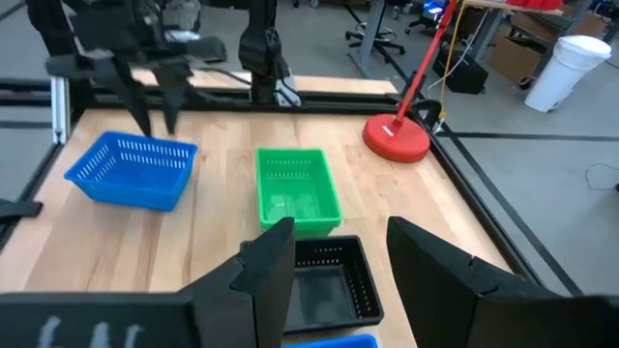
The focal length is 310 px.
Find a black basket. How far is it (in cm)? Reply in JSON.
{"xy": [334, 295], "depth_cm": 40.9}
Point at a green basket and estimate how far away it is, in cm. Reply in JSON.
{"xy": [297, 194], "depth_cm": 53.0}
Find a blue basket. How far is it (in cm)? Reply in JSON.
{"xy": [132, 170], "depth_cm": 51.7}
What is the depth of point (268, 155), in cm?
50.7
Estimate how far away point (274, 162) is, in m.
0.52
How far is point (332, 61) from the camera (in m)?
2.89
